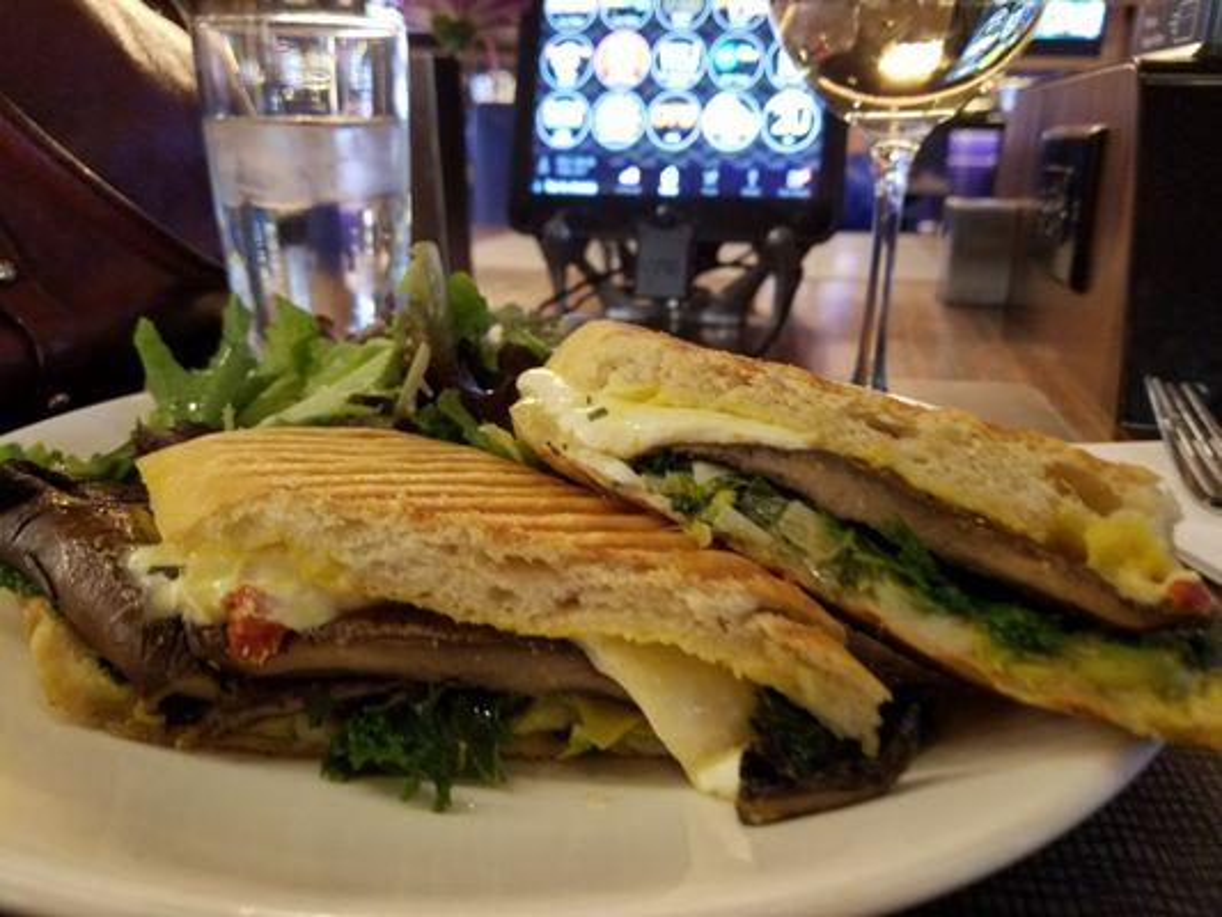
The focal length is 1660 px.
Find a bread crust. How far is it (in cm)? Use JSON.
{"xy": [505, 553], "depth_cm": 26.2}
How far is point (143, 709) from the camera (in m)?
0.266
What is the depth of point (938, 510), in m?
0.273
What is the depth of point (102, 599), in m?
0.277
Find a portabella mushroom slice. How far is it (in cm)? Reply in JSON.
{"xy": [936, 528], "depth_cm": 27.3}
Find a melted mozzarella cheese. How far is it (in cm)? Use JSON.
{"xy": [640, 420], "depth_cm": 30.4}
